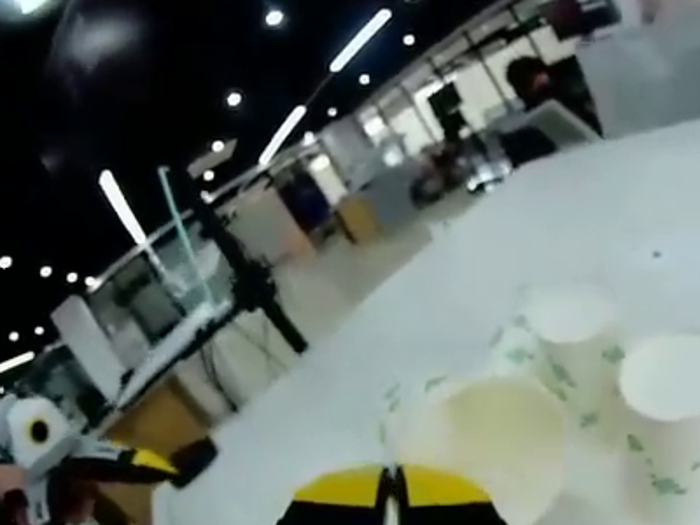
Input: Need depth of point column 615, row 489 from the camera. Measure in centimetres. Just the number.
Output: 13.5
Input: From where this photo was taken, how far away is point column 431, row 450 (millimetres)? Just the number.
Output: 108
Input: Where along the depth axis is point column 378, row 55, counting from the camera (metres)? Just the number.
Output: 5.117
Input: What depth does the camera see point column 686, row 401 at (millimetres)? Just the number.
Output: 87
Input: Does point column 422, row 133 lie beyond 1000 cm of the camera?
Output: No
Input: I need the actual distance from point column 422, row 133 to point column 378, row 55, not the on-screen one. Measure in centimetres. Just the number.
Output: 145.2
